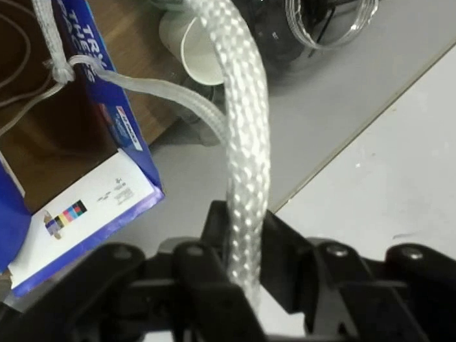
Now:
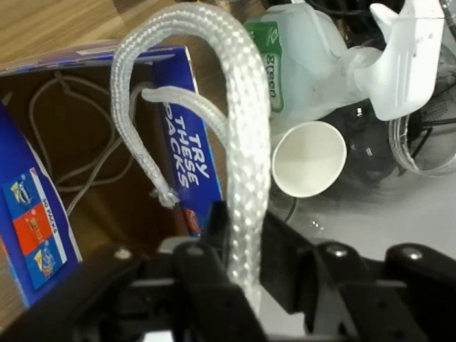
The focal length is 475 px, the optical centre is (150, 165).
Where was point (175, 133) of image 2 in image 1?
[73, 29]
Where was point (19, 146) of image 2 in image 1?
out of view
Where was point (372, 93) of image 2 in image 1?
out of view
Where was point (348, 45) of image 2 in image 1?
out of view
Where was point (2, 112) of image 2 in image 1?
out of view
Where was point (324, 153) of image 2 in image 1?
hidden
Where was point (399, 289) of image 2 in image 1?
on the gripper
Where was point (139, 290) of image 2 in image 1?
on the gripper
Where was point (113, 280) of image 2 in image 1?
on the gripper
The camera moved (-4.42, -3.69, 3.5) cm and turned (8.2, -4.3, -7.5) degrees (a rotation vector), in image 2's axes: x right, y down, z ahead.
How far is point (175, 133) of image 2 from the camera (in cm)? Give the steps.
Match in image 1: (73, 29)
Lens distortion: small
Without the rotation = (73, 29) rotated by (-8.2, 4.3, 7.5) degrees = (124, 95)
Shift in x = 124 - 175 = -51 px
Pixels from centre = 124 - 150 = -26 px
Depth = (focal length · move right - pixels from centre · move ahead) / shift = (475 · (-4.42) - (-26) · 3.5) / (-51) = (-2099.5 - (-91)) / (-51) = -2008.5 / (-51) = 39.4 cm
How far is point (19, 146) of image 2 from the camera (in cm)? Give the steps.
Match in image 1: out of view, so can't triangulate
Estimated depth ≈ 36.7 cm
